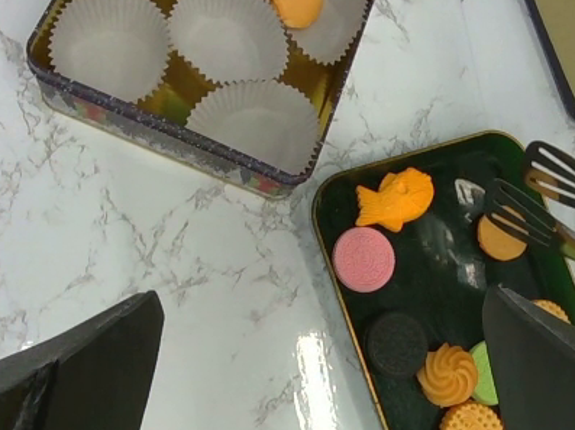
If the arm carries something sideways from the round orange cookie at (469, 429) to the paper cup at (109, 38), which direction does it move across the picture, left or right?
left
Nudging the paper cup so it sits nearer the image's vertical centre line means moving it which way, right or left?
right
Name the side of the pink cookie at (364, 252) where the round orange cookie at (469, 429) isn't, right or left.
left
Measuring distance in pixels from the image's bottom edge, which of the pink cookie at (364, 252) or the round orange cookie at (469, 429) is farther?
the pink cookie
